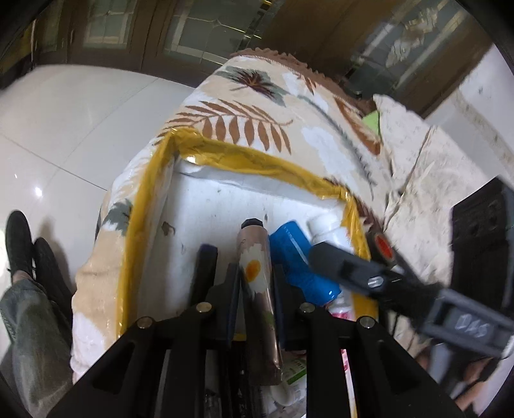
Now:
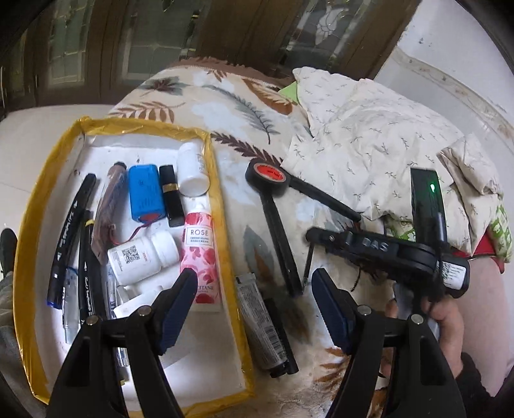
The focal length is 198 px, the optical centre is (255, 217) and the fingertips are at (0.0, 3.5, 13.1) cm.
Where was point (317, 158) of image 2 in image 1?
[409, 227]
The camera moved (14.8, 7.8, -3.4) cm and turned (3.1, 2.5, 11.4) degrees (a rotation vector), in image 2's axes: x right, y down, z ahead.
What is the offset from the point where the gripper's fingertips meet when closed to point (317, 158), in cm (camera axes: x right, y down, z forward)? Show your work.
In image 1: (409, 227)
Lens distortion: too large to triangulate
Depth by eye ≈ 30.8 cm
Right of the camera ≈ 10.4 cm
Down from the camera ≈ -9.9 cm
From the fingertips = (right, down, depth) − fingertips = (10.4, -9.9, 30.8) − (0.0, 3.5, 13.1) = (10.4, -13.4, 17.7) cm
If I closed now, would that point be between the fingertips? no
